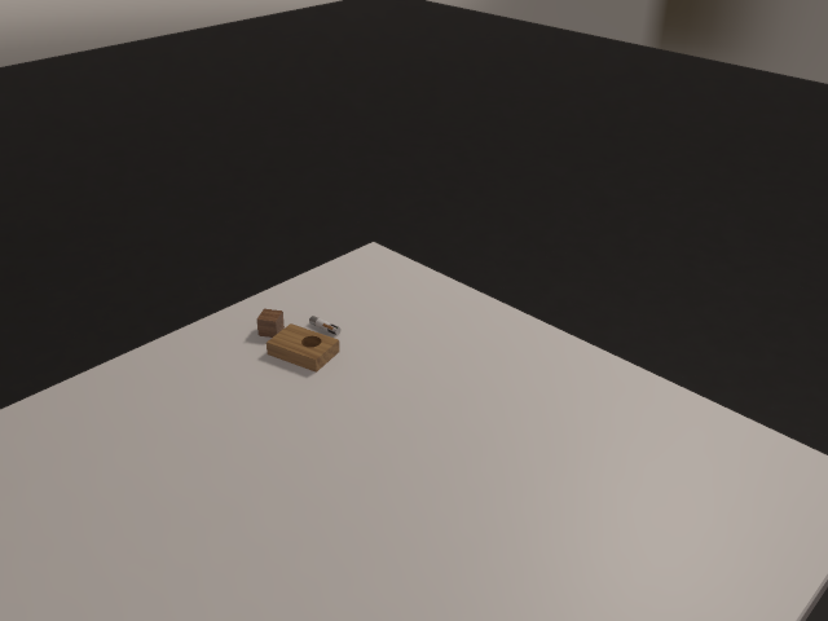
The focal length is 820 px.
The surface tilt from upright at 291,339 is 90 degrees.
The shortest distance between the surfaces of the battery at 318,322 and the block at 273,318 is 31 mm.
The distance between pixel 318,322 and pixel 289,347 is 72 mm.
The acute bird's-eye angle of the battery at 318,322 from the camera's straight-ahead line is 53 degrees.
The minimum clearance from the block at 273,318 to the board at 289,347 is 11 mm.
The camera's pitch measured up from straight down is 58 degrees.
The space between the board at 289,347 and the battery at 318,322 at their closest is 23 mm.
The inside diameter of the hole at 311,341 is 24 mm.
